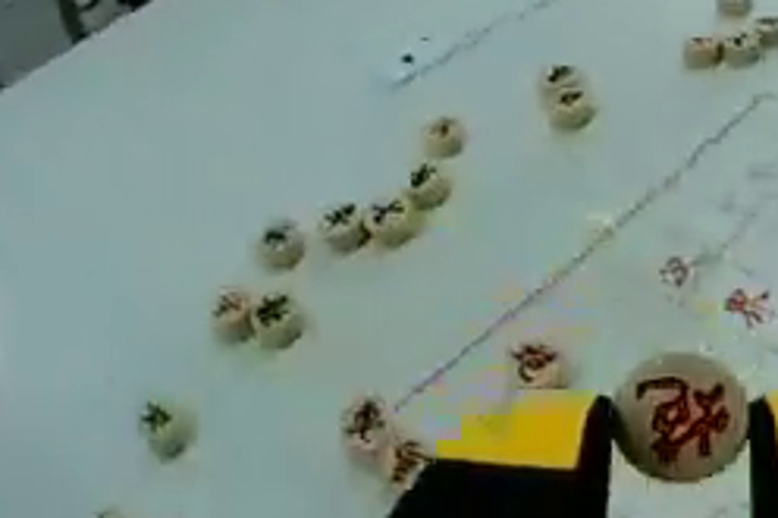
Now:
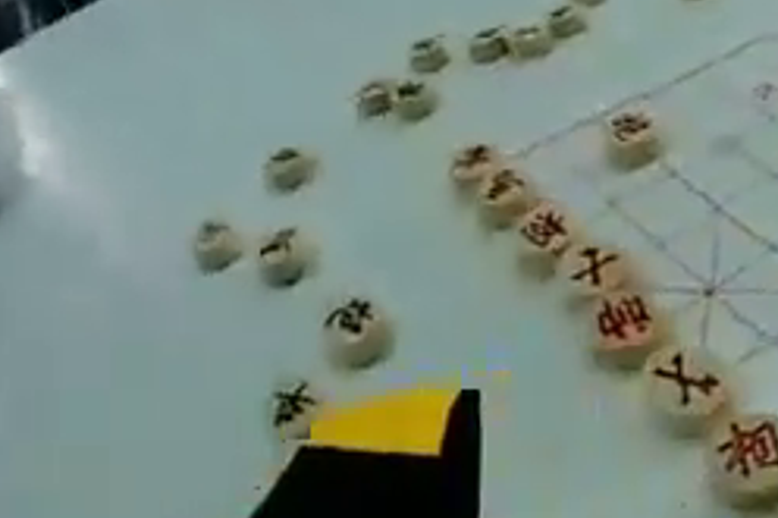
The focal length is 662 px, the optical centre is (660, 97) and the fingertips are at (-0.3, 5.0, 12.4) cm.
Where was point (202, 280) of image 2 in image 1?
out of view
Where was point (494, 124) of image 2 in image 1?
[372, 354]
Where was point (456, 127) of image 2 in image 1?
[335, 360]
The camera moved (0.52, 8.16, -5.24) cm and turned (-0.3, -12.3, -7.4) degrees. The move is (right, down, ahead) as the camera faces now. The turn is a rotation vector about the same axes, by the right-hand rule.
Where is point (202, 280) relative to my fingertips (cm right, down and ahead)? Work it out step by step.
Same point in image 1: out of view, so can't triangulate
Depth: about 24.0 cm
Right of the camera: about -20.8 cm
Down from the camera: about 8.3 cm
Offset = (right, down, depth) - fingertips = (-20.8, 8.3, 24.0) - (-0.3, 5.0, 12.4) = (-20.5, 3.3, 11.6) cm
If I closed now, would that point be between the fingertips? no
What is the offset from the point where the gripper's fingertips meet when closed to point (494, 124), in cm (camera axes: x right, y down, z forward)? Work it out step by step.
Same point in image 1: (372, 354)
Lens distortion: too large to triangulate
Depth: about 33.0 cm
Right of the camera: about -8.5 cm
Down from the camera: about 1.4 cm
Offset = (right, down, depth) - fingertips = (-8.5, 1.4, 33.0) - (-0.3, 5.0, 12.4) = (-8.2, -3.6, 20.6) cm
If I closed now, would that point be between the fingertips? no
